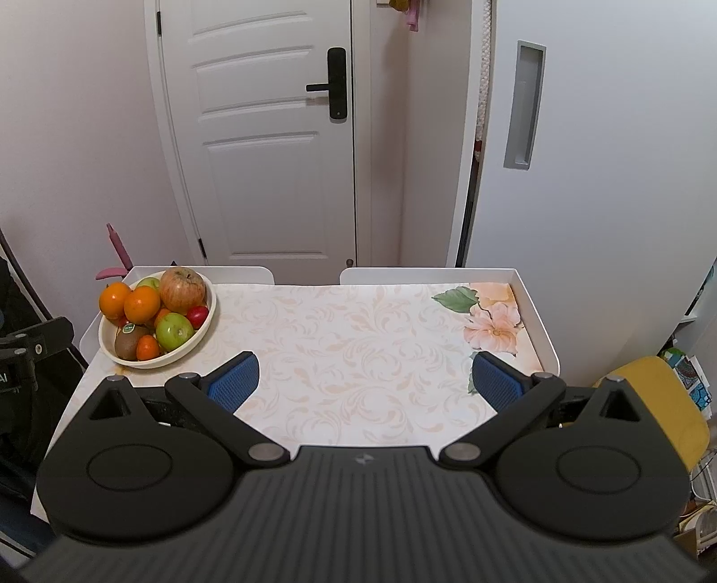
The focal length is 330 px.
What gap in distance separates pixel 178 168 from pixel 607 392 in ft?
5.110

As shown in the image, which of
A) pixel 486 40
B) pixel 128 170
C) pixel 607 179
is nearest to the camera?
pixel 486 40

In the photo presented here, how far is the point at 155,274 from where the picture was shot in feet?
1.585

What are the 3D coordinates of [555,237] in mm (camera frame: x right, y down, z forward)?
(350, -73, 535)

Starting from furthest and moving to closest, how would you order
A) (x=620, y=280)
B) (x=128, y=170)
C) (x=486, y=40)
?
1. (x=128, y=170)
2. (x=620, y=280)
3. (x=486, y=40)

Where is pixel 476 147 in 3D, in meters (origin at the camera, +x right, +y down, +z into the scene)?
(0.171, -0.196, 0.456)

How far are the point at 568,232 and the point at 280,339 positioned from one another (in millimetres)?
524

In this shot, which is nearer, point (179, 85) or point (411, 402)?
point (411, 402)

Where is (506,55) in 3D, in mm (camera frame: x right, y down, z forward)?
(197, -305, 354)

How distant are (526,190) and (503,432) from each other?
0.514m

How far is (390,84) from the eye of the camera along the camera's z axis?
1.064 meters

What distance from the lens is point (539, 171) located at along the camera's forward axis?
461 mm

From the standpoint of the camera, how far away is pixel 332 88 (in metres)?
1.062

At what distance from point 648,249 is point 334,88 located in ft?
3.596

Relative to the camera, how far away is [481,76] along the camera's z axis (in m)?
0.382

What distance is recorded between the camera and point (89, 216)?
0.798m

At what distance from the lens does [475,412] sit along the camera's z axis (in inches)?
13.39

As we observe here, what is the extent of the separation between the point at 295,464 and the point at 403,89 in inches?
49.44

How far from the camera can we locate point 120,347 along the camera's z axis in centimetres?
35.8

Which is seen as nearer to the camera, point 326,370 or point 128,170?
point 326,370

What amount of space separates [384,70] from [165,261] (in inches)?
46.92

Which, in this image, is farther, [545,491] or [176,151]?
[176,151]

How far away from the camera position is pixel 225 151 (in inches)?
48.24
